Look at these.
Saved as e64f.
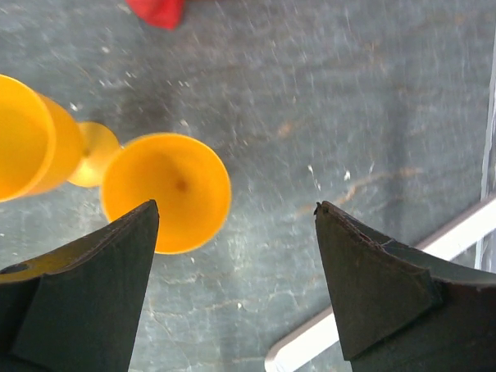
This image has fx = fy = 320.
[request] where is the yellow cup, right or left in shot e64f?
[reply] Left.
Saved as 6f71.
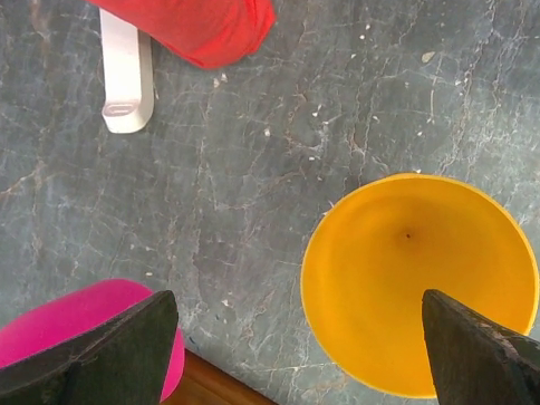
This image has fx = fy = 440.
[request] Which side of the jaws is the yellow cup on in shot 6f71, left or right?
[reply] Right.
